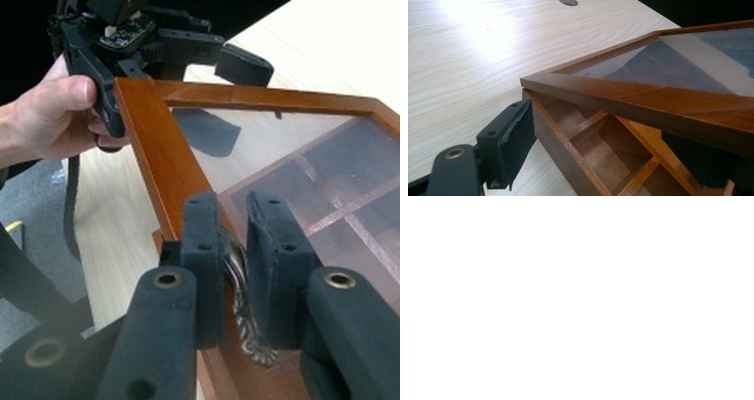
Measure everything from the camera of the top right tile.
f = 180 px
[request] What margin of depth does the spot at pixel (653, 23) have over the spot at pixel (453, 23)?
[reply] 0.189 m behind.
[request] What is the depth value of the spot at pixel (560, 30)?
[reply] 0.350 m or so.
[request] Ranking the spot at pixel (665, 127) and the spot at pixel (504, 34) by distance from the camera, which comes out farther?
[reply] The farther one is the spot at pixel (504, 34).
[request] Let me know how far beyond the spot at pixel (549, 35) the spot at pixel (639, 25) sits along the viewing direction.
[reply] By about 0.119 m.
